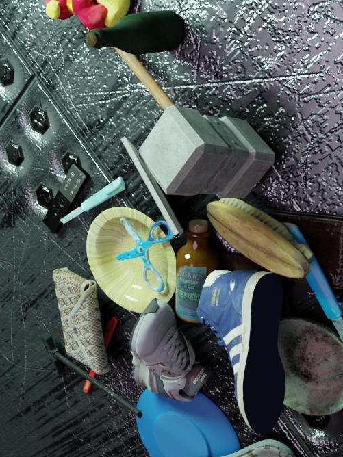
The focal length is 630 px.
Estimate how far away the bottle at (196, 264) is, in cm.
96.3
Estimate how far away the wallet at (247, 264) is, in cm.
93.1
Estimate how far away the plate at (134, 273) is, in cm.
104.9
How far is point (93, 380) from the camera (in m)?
1.141
